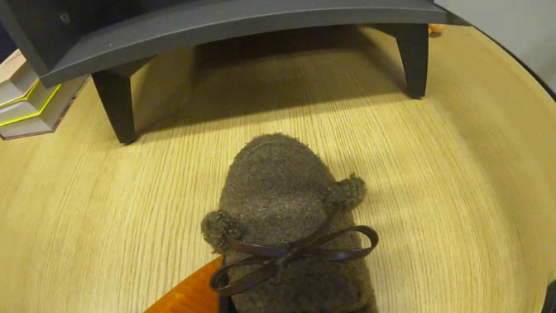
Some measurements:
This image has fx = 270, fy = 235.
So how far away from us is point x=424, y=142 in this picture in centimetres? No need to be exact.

Approximately 20 cm.

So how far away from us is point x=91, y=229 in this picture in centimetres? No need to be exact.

Approximately 16 cm.

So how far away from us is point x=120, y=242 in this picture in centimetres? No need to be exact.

Approximately 16 cm.

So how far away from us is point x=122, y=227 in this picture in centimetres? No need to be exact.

Approximately 17 cm.

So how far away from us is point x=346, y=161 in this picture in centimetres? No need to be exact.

Approximately 19 cm.

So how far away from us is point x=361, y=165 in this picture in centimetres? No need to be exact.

Approximately 19 cm.

